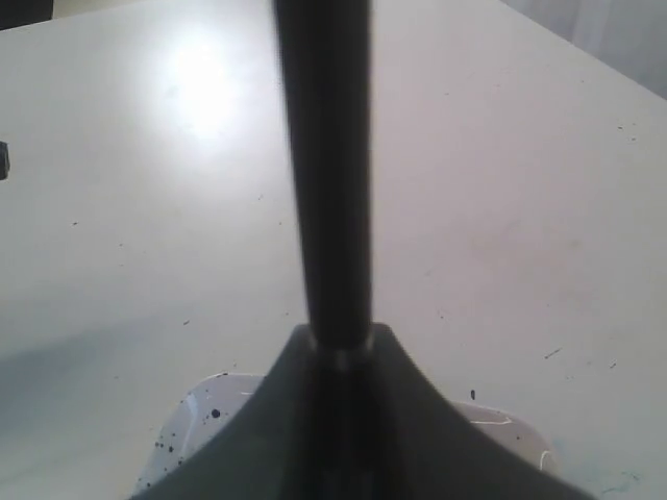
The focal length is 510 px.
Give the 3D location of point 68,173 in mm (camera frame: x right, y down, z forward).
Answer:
(-287, -59, 563)

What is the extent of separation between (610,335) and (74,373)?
0.38 metres

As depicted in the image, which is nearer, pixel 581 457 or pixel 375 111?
pixel 581 457

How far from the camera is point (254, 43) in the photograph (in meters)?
0.76

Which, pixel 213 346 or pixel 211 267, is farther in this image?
pixel 211 267

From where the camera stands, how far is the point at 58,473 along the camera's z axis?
1.076ft

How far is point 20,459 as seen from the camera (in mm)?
337

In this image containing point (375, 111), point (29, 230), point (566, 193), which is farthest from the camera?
point (375, 111)

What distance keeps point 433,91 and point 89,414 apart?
0.48m

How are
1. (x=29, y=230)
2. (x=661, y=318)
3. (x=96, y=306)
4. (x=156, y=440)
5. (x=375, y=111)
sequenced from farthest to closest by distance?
(x=375, y=111) > (x=29, y=230) > (x=96, y=306) > (x=661, y=318) > (x=156, y=440)

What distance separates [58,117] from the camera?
2.147ft

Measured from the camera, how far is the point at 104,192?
0.53 meters

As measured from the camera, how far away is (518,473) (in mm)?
62

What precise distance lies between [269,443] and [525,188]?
1.482 feet

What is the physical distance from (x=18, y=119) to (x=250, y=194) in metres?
0.37

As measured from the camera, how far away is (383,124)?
574mm

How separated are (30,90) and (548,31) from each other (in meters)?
0.71

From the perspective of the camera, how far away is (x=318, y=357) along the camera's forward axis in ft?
0.31

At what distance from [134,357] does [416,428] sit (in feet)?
1.16

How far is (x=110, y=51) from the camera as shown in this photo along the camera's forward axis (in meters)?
0.78

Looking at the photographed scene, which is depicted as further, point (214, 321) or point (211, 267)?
point (211, 267)

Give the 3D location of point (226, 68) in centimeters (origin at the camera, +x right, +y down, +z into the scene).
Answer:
(-14.5, -22.0, 70.9)

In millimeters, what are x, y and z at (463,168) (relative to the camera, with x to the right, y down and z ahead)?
(129, -59, 507)
